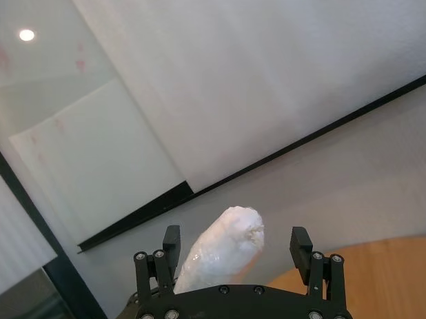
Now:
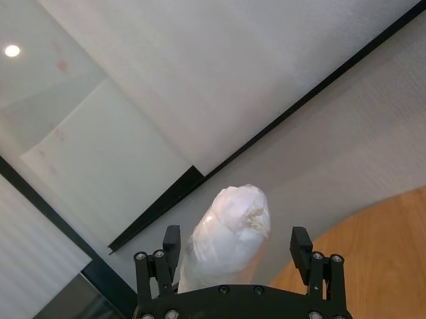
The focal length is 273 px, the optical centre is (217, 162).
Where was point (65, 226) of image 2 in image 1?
[37, 216]
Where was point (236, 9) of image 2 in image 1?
[255, 53]
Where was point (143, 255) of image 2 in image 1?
on the gripper
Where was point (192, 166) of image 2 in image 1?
[184, 181]
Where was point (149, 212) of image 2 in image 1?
[130, 218]
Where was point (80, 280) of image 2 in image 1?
[40, 275]
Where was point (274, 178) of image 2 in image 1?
[259, 207]
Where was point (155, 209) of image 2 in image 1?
[137, 216]
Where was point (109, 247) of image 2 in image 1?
[79, 245]
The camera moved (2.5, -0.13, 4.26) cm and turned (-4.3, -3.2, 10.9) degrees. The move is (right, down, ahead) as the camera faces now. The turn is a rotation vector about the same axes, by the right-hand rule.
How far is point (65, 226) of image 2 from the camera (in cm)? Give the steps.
In image 1: (37, 216)
Lens distortion: small
With the camera's turn undone = (37, 216) rotated by (4.3, 3.2, -10.9) degrees = (71, 224)
Disparity in x = 71 - 65 = 6 px, too small to triangulate
Depth by eye ≈ 187.3 cm
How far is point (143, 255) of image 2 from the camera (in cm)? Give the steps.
In image 1: it moves with the camera, so can't triangulate
Depth by eye ≈ 14.3 cm
